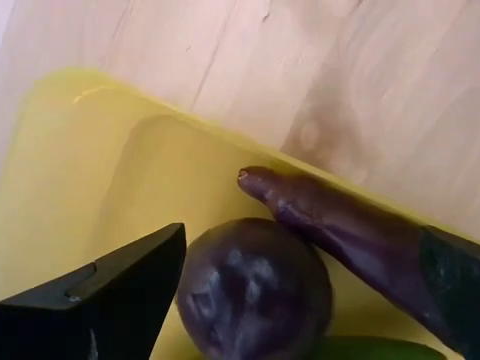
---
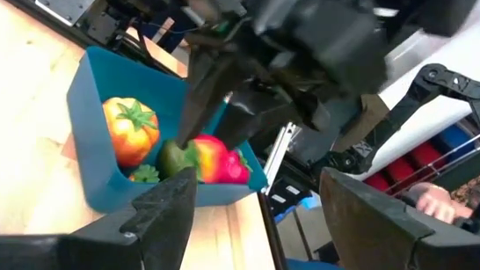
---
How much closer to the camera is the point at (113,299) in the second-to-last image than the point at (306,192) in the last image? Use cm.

64.6

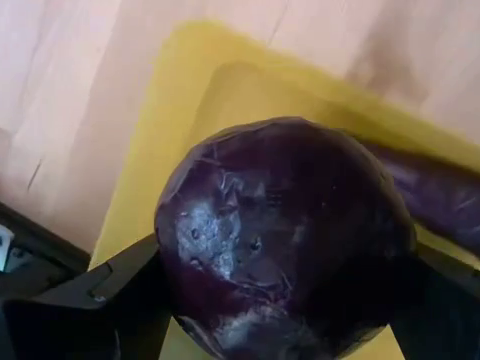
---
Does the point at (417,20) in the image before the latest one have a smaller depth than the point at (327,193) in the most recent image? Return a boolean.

False

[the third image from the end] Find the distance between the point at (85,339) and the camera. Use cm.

6.2

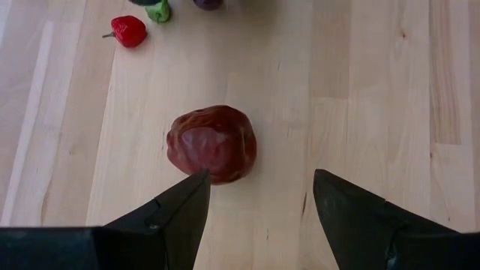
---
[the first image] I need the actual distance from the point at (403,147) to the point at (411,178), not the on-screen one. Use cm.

1.7

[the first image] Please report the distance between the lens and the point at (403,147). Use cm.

15.9

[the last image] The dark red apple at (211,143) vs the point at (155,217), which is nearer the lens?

point at (155,217)

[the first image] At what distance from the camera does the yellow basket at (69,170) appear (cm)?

17.1

